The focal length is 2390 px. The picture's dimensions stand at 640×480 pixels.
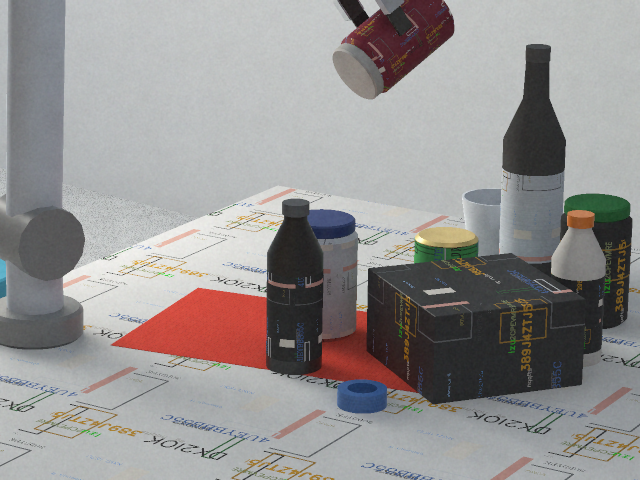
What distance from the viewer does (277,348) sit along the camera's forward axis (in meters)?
2.621

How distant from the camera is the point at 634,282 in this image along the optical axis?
9.732 ft

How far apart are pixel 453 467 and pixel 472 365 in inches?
7.77

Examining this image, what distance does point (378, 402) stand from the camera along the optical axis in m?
2.517

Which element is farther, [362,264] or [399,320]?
[362,264]

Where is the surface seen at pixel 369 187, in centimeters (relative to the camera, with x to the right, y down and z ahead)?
(11.9, -12.6, 571.8)

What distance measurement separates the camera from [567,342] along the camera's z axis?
8.475 feet

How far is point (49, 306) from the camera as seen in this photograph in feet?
8.877

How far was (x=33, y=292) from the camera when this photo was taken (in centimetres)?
269.4

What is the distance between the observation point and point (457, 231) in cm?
277.8

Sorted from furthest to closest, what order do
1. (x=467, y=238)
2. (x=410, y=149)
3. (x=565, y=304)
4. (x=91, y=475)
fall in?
(x=410, y=149) > (x=467, y=238) > (x=565, y=304) > (x=91, y=475)

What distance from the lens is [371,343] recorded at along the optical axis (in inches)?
105.70

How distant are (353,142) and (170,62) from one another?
60.5cm

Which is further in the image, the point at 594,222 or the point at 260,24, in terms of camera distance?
the point at 260,24

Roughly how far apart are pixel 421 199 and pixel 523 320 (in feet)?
10.089

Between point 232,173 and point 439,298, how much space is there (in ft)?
11.314

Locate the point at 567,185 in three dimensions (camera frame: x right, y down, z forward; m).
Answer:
(0.555, -0.122, 5.348)
